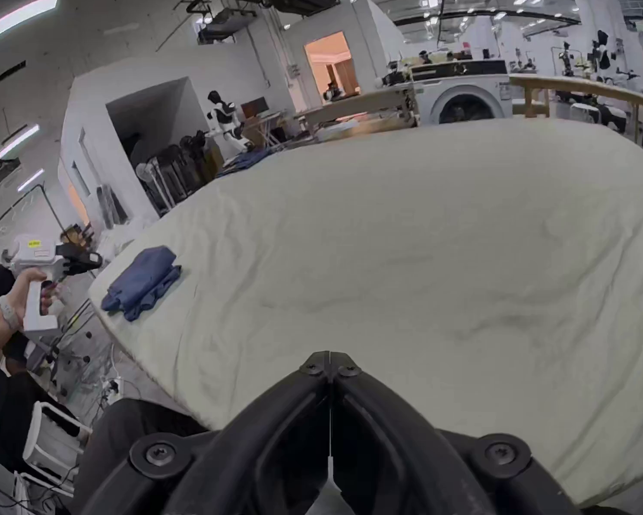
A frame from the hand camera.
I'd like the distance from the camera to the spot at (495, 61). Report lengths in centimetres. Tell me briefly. Seen from the camera, the spot at (495, 61) lies at a depth of 80.9 cm.
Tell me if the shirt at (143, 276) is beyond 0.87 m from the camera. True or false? false
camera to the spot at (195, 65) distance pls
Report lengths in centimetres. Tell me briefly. The estimated depth of the spot at (195, 65) from the camera is 366.0 cm.
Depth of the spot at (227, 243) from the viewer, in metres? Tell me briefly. The depth of the spot at (227, 243) is 0.513 m.
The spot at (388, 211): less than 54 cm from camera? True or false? true
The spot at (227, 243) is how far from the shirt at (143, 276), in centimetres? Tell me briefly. Straight-line distance, the shirt at (143, 276) to the spot at (227, 243): 21.1 cm.
